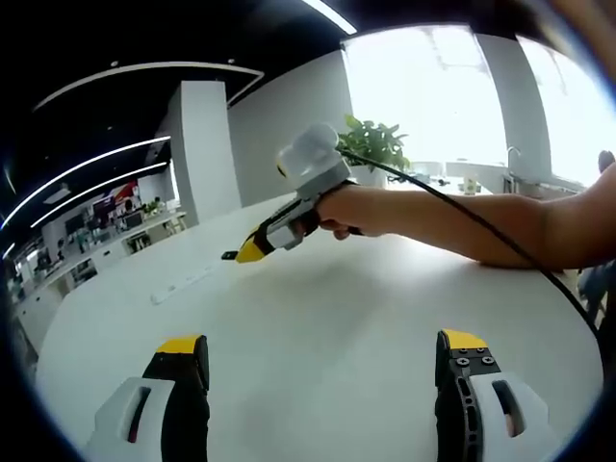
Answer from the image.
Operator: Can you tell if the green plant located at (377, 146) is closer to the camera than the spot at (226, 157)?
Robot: yes
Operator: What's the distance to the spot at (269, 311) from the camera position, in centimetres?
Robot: 21.8 centimetres.
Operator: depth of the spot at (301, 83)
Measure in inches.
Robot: Estimated at 83.4 inches.
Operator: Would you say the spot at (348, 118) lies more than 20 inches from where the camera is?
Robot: yes
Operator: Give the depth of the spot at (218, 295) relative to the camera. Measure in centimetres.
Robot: Approximately 26.0 centimetres.
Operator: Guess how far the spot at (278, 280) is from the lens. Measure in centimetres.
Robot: 27.9 centimetres from the camera.
